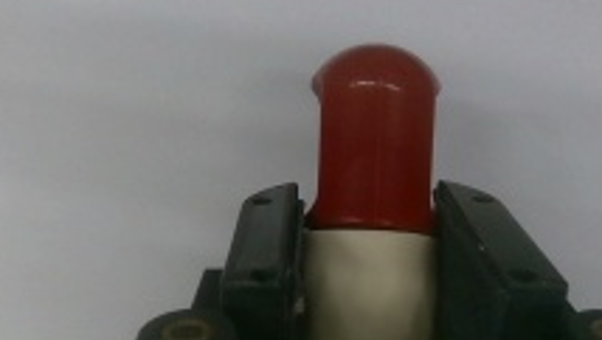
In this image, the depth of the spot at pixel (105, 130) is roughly 0.152 m.
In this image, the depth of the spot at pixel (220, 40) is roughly 0.161 m.
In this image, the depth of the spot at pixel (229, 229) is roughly 0.141 m.
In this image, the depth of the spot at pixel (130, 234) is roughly 0.141 m.
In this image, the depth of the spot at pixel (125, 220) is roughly 0.143 m.
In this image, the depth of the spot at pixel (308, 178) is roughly 0.146 m.
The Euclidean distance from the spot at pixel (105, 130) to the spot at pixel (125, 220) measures 0.025 m.
